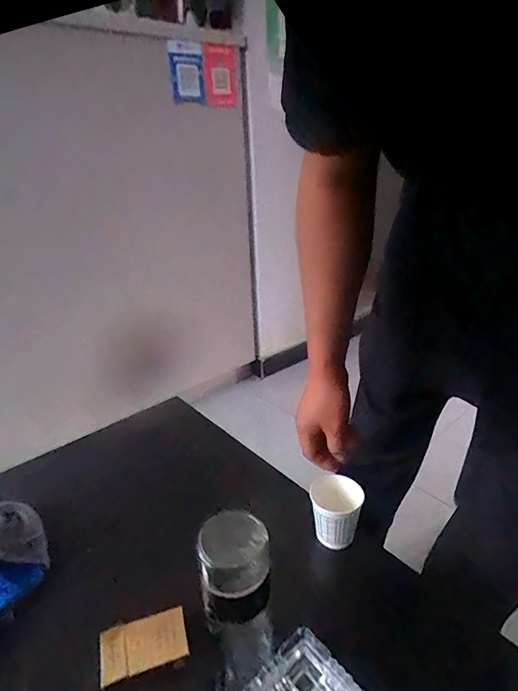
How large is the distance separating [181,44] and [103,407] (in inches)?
45.49

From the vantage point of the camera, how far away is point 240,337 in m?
1.761

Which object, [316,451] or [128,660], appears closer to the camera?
[128,660]

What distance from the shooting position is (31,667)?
0.496 meters

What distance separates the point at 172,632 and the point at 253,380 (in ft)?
4.537

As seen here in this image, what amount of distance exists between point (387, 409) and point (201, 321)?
3.365 feet

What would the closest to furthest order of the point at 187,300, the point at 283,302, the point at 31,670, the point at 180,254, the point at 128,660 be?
the point at 128,660 → the point at 31,670 → the point at 180,254 → the point at 187,300 → the point at 283,302

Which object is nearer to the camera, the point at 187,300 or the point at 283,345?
the point at 187,300

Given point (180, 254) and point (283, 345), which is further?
point (283, 345)

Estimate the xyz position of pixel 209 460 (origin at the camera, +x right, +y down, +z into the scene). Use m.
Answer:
(-0.087, 0.199, 0.722)

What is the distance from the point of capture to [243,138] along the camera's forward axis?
147.9cm

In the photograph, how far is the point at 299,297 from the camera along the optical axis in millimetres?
1898

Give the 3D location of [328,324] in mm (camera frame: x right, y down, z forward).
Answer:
(87, -26, 517)

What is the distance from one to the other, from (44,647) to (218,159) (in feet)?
4.487

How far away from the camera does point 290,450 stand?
1.873 m

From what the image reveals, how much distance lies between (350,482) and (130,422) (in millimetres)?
468

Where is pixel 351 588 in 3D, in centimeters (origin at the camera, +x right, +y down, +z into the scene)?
(14.1, 37.0, 63.4)

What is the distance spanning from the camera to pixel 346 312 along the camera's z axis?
0.521 metres

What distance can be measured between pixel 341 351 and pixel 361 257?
12.0 cm

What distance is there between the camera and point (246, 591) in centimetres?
36.0

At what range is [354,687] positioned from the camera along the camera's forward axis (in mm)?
406

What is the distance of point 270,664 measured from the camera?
420 millimetres

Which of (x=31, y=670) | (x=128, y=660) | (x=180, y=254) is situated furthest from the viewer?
(x=180, y=254)
